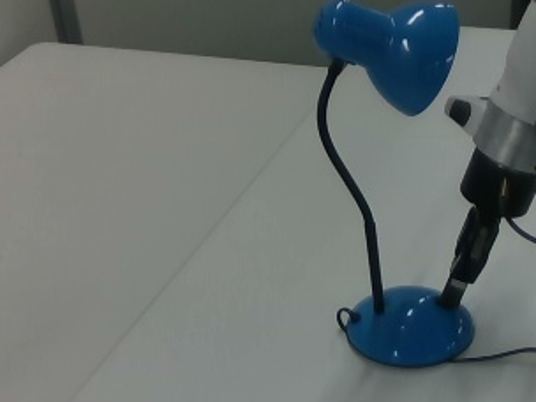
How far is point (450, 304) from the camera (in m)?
1.151
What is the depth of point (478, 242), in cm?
107.5
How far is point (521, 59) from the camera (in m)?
0.996
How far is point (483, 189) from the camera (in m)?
1.061
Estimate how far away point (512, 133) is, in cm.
102.0
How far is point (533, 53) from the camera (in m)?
0.985
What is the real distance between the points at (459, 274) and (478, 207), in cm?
7.9
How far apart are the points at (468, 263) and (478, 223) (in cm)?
4.2
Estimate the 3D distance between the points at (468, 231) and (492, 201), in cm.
5.1
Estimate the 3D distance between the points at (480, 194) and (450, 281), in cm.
11.7
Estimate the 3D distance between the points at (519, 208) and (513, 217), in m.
0.010
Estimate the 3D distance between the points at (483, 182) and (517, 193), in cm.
3.4
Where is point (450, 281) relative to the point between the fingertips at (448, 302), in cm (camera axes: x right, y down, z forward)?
-0.1, -2.2, -2.1
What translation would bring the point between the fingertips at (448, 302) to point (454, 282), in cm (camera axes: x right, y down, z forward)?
0.2, -2.0, -2.8
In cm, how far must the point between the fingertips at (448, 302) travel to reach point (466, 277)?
6.0
